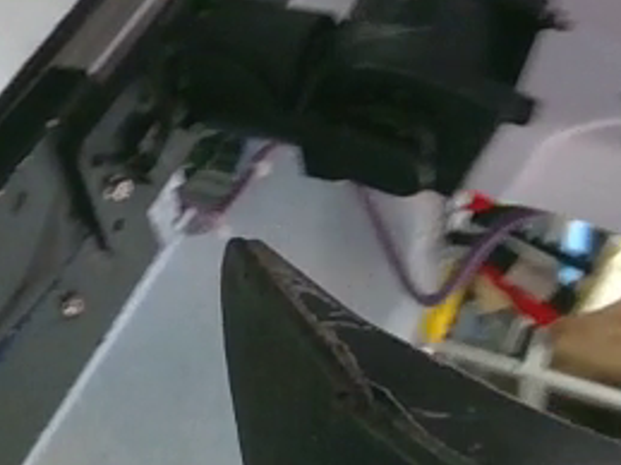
Identify whichever of the point at <73, 437> and the point at <380, 288> lies farther from the camera.
A: the point at <73, 437>
B: the point at <380, 288>
B: the point at <380, 288>

For this image, is the point at <423, 250> less than 54 centimetres away from the camera?
A: No
B: Yes
A: No

Nearer to camera: the point at <125, 149>, or the point at <351, 327>?
A: the point at <351, 327>
B: the point at <125, 149>
A: the point at <351, 327>

How far is the point at <3, 61> from me, looking through this camera?
A: 59.1 centimetres
B: 36.4 centimetres
B: 36.4 centimetres

How far from the camera would you say the point at <442, 97> is?
A: 40.6 centimetres
B: 20.9 centimetres
A: 40.6 centimetres

how far away is the point at <3, 61> from the point at <423, 250>
A: 106.8 centimetres
B: 65.2 centimetres
C: 39.8 centimetres
B: 65.2 centimetres

